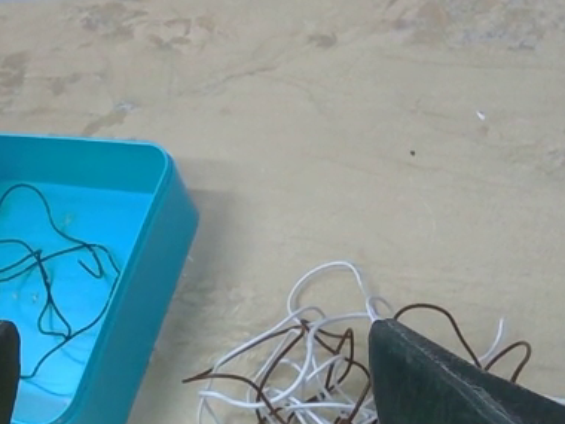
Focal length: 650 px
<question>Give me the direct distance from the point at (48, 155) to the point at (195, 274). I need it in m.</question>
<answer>I'd say 0.136 m.</answer>
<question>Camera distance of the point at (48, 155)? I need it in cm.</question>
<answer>About 43.4 cm.</answer>
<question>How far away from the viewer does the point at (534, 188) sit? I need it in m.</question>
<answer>That's 0.401 m.</answer>
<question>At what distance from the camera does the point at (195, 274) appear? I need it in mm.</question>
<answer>Roughly 403 mm.</answer>
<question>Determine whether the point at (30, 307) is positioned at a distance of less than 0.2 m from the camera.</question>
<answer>No.</answer>
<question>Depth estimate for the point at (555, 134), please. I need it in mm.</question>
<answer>Somewhere near 422 mm.</answer>
